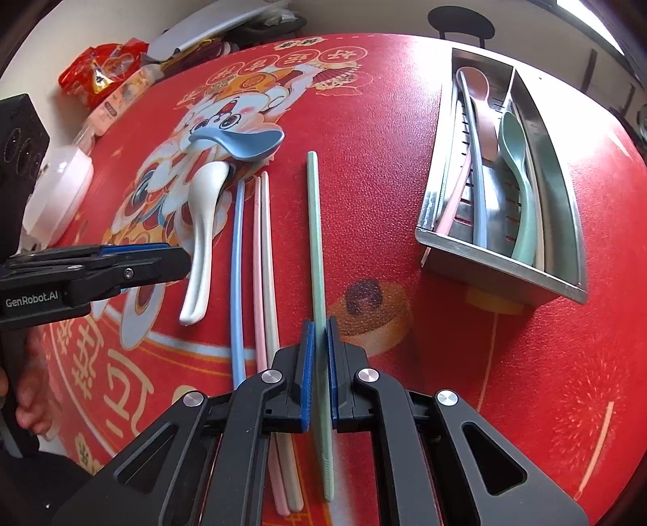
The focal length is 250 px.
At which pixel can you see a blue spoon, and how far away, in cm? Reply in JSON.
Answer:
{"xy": [242, 141], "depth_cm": 19.2}

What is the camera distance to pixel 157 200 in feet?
0.69

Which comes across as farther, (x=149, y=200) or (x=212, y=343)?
(x=149, y=200)

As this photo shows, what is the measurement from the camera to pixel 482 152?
146 mm

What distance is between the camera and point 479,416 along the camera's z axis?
0.05 metres

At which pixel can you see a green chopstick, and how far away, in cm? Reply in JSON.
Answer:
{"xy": [316, 226], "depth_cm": 15.2}

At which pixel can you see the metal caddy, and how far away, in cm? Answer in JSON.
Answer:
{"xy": [497, 263], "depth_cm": 8.3}

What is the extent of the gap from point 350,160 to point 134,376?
0.24 m

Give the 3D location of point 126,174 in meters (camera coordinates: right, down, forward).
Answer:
(-0.277, -0.137, 0.263)

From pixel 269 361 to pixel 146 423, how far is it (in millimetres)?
122

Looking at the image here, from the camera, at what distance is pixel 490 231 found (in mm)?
128

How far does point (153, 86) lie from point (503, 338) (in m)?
0.92

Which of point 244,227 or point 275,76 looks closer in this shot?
point 244,227

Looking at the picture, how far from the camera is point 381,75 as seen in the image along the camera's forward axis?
0.22 metres

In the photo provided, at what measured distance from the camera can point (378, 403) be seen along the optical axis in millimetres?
65

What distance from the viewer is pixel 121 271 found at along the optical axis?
9.3cm

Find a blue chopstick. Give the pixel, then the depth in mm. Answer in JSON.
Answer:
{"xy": [237, 263], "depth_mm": 155}

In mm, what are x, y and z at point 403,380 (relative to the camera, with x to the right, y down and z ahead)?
(43, 56, 112)

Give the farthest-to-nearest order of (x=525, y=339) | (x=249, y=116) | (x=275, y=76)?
(x=275, y=76) → (x=249, y=116) → (x=525, y=339)

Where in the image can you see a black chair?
(461, 20)

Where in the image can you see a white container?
[60, 182]

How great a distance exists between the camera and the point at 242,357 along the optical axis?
0.13 meters

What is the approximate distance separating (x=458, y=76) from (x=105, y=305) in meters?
0.43
